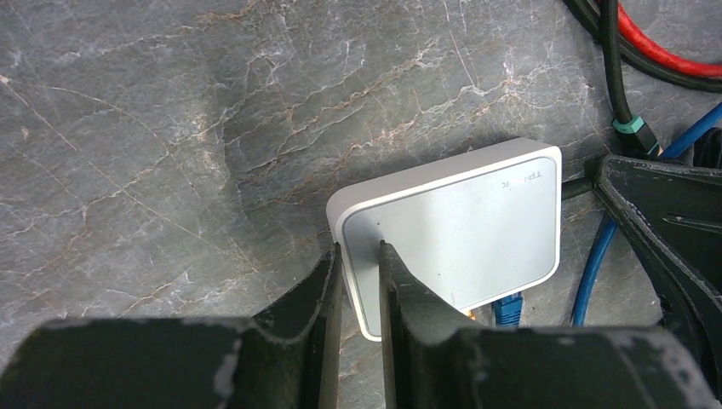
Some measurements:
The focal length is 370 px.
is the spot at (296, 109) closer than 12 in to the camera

yes

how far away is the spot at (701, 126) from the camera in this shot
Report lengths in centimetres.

Close to 17.6 cm.

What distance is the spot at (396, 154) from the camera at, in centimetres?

Its depth is about 16.2 cm.

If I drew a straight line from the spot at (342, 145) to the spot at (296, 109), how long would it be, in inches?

Just about 0.9 in.

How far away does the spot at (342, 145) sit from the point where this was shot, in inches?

About 6.1 in.

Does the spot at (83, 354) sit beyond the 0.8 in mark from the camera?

yes

